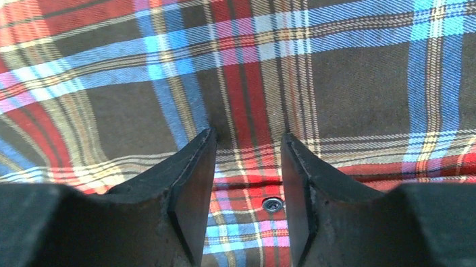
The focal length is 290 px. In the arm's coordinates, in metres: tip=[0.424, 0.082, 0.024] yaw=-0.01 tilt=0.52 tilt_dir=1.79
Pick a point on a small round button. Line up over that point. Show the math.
Small round button: pixel (273, 203)
Going straight down, the gripper lands at: (246, 138)
Offset right in the picture: about 0.015 m
Offset up in the picture: about -0.045 m
Picture right, in the arm's axes = (cos(yaw), sin(yaw)) = (cos(-0.01), sin(-0.01)) = (1.000, -0.010)
Picture up, in the arm's axes = (-sin(yaw), cos(yaw)) = (0.010, 1.000)
Move = offset right * picture right + offset up * picture up = 0.015 * (1.000, -0.010) + (-0.045) * (0.010, 1.000) = (0.015, -0.045) m
Goal = tip + move = (0.424, 0.082) + (0.015, -0.045) = (0.439, 0.037) m
Length of the move = sqrt(0.015^2 + (-0.045)^2) = 0.047 m
Lined up before the move (within 0.02 m)? 0.047 >= 0.02, so no
